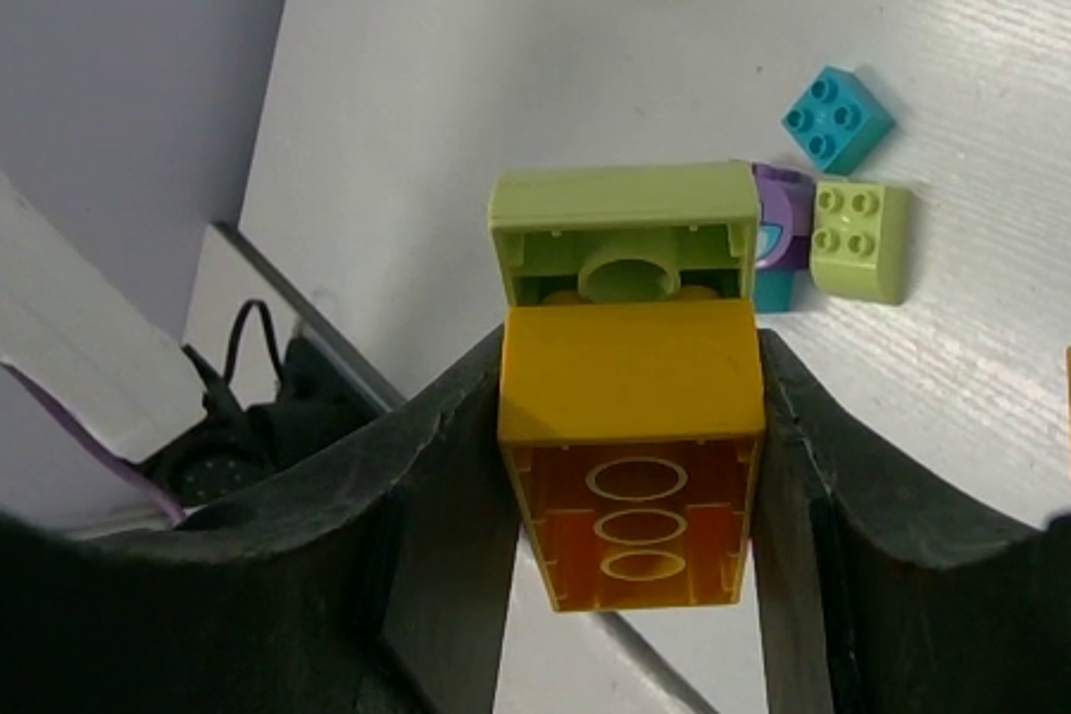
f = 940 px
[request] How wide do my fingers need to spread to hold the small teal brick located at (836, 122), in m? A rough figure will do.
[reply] 0.03m.
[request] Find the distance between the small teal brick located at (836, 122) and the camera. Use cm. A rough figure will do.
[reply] 37cm.
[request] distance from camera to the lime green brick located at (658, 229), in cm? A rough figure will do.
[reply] 12cm.
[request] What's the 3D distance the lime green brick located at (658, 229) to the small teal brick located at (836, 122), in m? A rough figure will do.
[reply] 0.26m.
